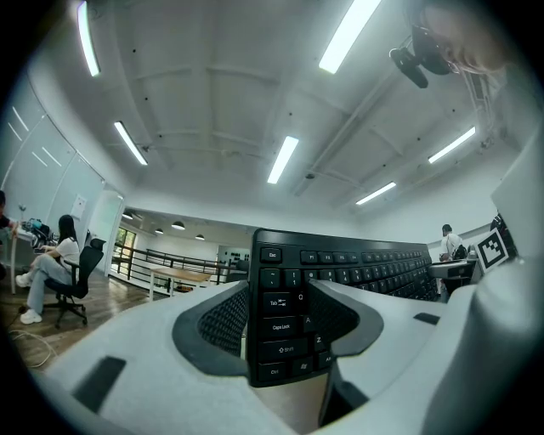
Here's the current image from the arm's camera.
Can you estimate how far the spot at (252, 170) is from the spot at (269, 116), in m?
1.65 metres.
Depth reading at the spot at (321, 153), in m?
2.69 metres.
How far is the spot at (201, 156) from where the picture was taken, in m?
3.05 metres.
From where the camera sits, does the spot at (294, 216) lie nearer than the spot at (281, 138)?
No.
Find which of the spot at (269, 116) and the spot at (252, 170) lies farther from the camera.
The spot at (252, 170).
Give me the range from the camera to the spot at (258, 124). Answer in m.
2.27 metres.
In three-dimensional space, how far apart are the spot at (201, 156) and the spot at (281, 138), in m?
2.24 metres.
